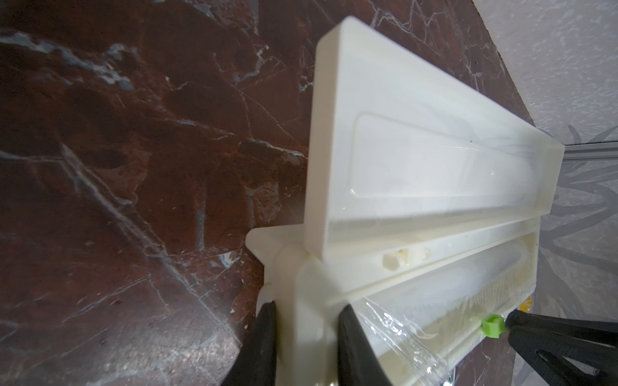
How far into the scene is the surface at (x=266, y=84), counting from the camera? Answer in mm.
144
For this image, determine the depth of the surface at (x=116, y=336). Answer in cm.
10.9
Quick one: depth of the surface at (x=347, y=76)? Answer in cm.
7.0
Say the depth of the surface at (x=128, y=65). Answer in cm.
10.6
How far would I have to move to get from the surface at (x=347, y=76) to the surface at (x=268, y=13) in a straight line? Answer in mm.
111
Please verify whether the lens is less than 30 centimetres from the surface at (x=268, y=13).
yes
